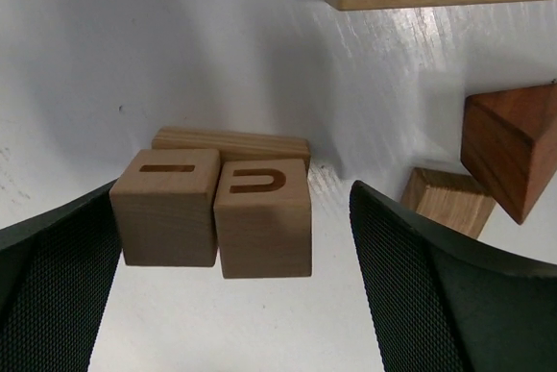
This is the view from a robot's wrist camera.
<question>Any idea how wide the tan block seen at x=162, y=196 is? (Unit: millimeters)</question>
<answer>31</answer>
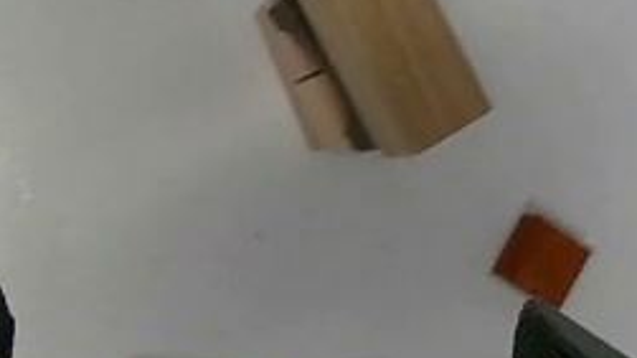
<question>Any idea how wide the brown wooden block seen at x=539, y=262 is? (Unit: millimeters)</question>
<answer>32</answer>
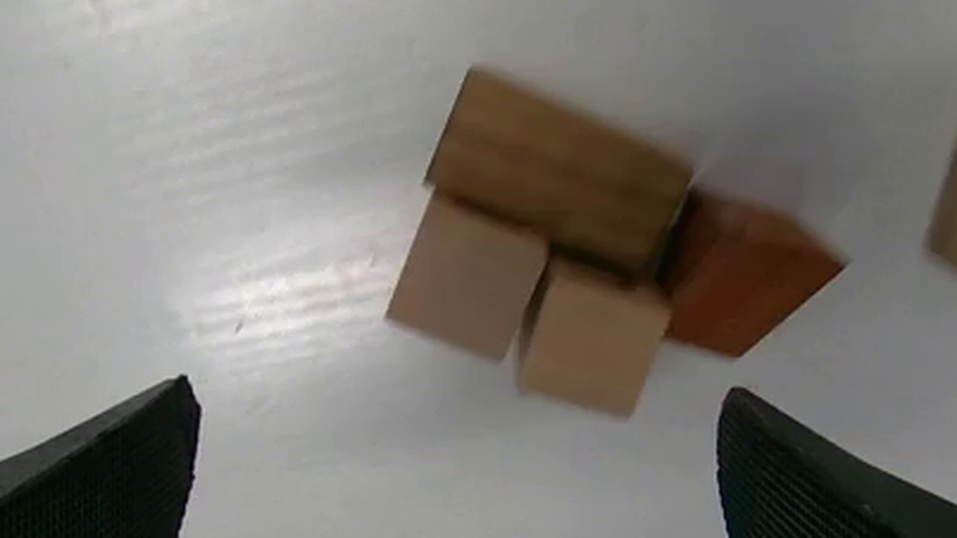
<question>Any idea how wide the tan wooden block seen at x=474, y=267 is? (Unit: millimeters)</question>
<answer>31</answer>
